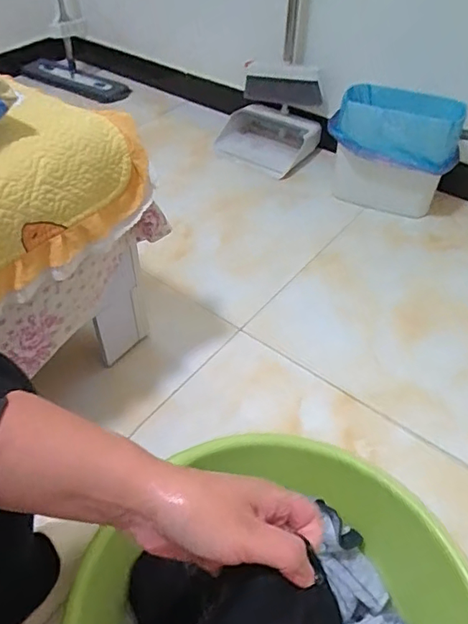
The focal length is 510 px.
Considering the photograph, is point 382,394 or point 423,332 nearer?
point 382,394

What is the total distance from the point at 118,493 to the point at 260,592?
0.442 metres

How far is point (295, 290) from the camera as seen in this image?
114.3cm

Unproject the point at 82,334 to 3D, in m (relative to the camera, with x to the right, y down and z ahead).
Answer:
(-0.271, 0.041, 0.897)

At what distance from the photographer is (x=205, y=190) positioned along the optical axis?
1460 millimetres

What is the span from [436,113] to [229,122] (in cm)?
65.4

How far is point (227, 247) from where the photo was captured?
1.235 meters

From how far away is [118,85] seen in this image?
1.858 m

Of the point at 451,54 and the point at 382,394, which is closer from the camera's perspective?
the point at 382,394

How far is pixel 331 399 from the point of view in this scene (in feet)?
3.011

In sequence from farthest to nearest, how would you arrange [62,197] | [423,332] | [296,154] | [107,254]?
[296,154] → [423,332] → [107,254] → [62,197]

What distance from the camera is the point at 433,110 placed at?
1166 mm

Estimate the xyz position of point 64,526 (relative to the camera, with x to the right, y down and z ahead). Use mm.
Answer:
(-235, 297, 706)

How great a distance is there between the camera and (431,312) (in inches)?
42.18

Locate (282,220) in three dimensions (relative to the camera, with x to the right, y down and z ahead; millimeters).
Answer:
(124, -237, 1308)

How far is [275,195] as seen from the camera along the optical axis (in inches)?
54.53

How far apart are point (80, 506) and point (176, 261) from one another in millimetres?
914

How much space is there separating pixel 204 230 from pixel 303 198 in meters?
0.302

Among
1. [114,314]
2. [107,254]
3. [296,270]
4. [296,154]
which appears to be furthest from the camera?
[296,154]

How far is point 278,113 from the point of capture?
153.7cm

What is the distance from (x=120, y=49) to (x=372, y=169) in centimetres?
113.9

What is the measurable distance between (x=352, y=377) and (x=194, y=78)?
1.245 meters
